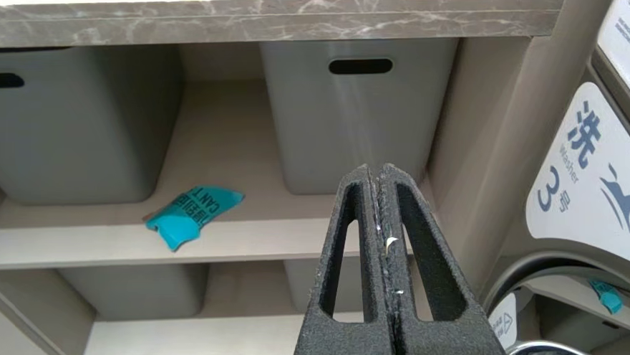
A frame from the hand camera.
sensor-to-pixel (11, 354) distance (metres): 0.886
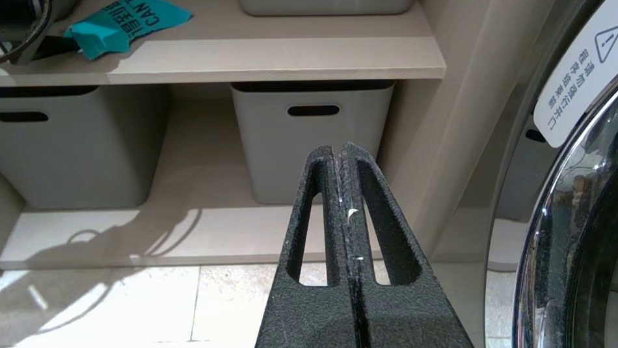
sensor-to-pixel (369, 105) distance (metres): 0.649
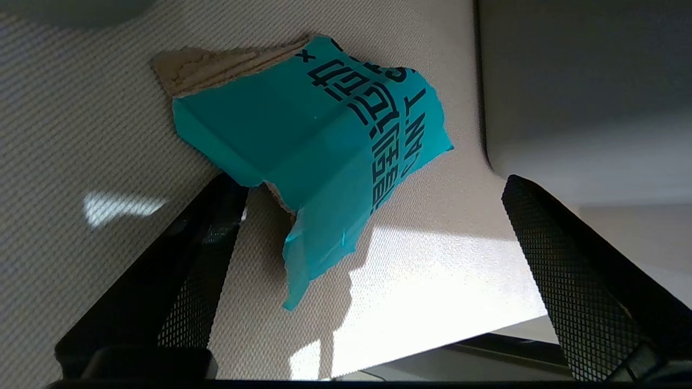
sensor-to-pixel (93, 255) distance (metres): 0.101
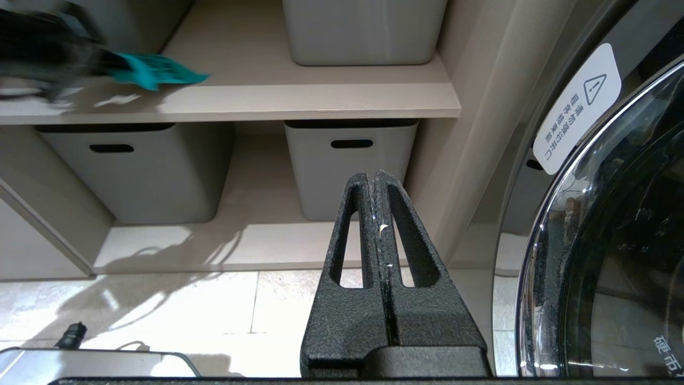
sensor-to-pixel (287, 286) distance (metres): 0.769
